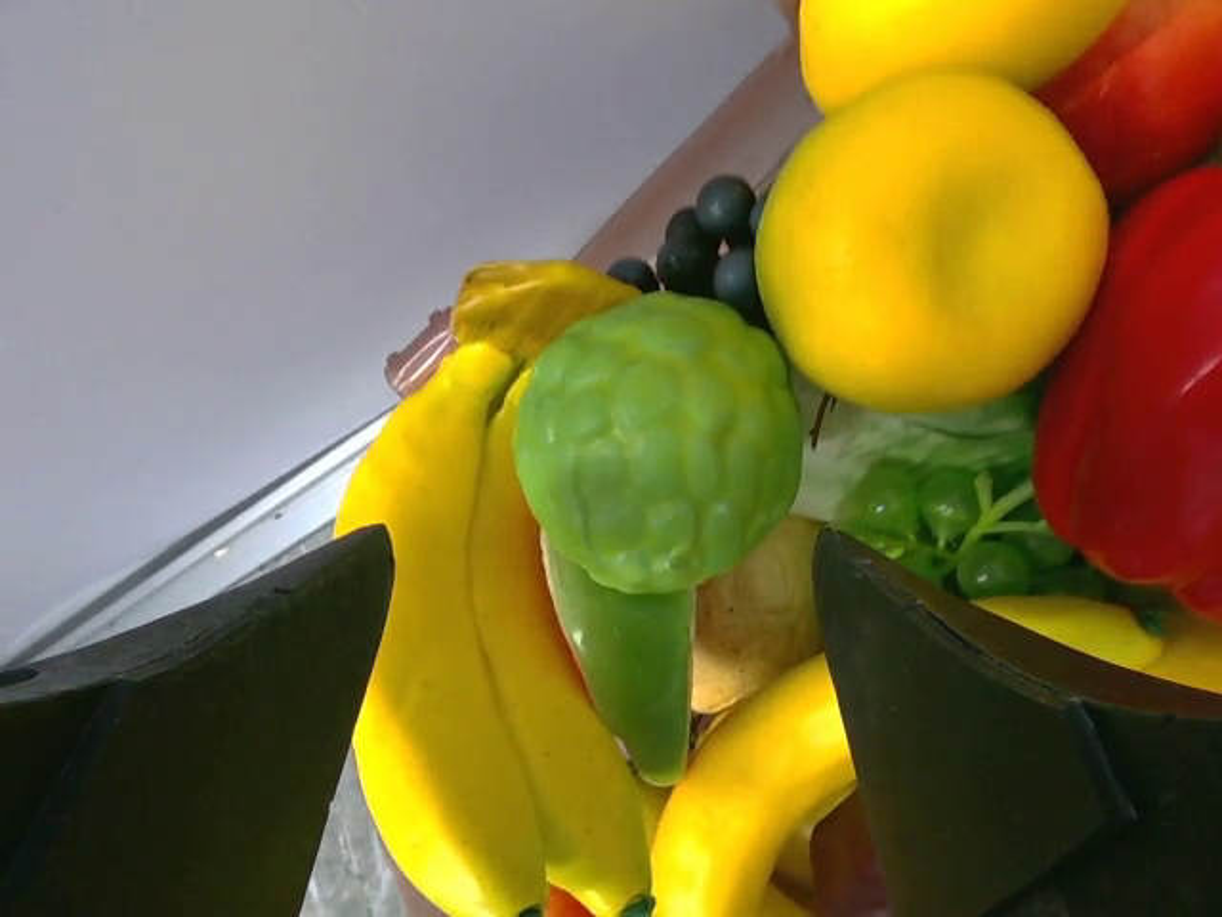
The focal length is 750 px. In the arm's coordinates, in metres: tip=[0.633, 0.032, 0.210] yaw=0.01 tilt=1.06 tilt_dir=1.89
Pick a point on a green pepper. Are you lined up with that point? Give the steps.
Green pepper: pixel (642, 661)
Where the gripper would land, going straight down: (639, 546)
Gap right in the picture ≈ -0.021 m
Gap up in the picture ≈ -0.032 m
Picture right, in the arm's axes = (cos(yaw), sin(yaw)) = (cos(0.01), sin(0.01)) = (1.000, 0.010)
Picture up, in the arm's axes = (-sin(yaw), cos(yaw)) = (-0.010, 1.000)
Move = gap right × picture right + gap up × picture up = -0.021 × (1.000, 0.010) + (-0.032) × (-0.010, 1.000) = (-0.021, -0.032) m
New position = tip + move = (0.633, 0.032) + (-0.021, -0.032) = (0.612, 0.000) m
Distance to move = √((-0.021)² + (-0.032)²) = 0.038 m
Lined up (within 0.02 m)? 0.038 ≥ 0.02, so no
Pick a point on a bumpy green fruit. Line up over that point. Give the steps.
Bumpy green fruit: pixel (659, 440)
Where the gripper would land, going straight down: (639, 546)
Gap right in the picture ≈ 0.007 m
Gap up in the picture ≈ 0.023 m
Picture right, in the arm's axes = (cos(yaw), sin(yaw)) = (cos(0.01), sin(0.01)) = (1.000, 0.010)
Picture up, in the arm's axes = (-sin(yaw), cos(yaw)) = (-0.010, 1.000)
Move = gap right × picture right + gap up × picture up = 0.007 × (1.000, 0.010) + 0.023 × (-0.010, 1.000) = (0.007, 0.023) m
New position = tip + move = (0.633, 0.032) + (0.007, 0.023) = (0.640, 0.055) m
Distance to move = √(0.007² + 0.023²) = 0.024 m
Lined up already (within 0.02 m)? 0.024 ≥ 0.02, so no
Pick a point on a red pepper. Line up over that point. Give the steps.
Red pepper: pixel (1137, 421)
Where the gripper would land, going straight down: (639, 546)
Gap right in the picture ≈ 0.095 m
Gap up in the picture ≈ 0.025 m
Picture right, in the arm's axes = (cos(yaw), sin(yaw)) = (cos(0.01), sin(0.01)) = (1.000, 0.010)
Picture up, in the arm's axes = (-sin(yaw), cos(yaw)) = (-0.010, 1.000)
Move = gap right × picture right + gap up × picture up = 0.095 × (1.000, 0.010) + 0.025 × (-0.010, 1.000) = (0.095, 0.026) m
New position = tip + move = (0.633, 0.032) + (0.095, 0.026) = (0.728, 0.058) m
Distance to move = √(0.095² + 0.026²) = 0.098 m
Lined up already (within 0.02 m)? 0.098 ≥ 0.02, so no
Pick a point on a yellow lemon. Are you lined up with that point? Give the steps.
Yellow lemon: pixel (936, 239)
Where the gripper would land, going straight down: (639, 546)
Gap right in the picture ≈ 0.062 m
Gap up in the picture ≈ 0.061 m
Picture right, in the arm's axes = (cos(yaw), sin(yaw)) = (cos(0.01), sin(0.01)) = (1.000, 0.010)
Picture up, in the arm's axes = (-sin(yaw), cos(yaw)) = (-0.010, 1.000)
Move = gap right × picture right + gap up × picture up = 0.062 × (1.000, 0.010) + 0.061 × (-0.010, 1.000) = (0.061, 0.062) m
New position = tip + move = (0.633, 0.032) + (0.061, 0.062) = (0.694, 0.094) m
Distance to move = √(0.061² + 0.062²) = 0.087 m
Lined up (within 0.02 m)? 0.087 ≥ 0.02, so no
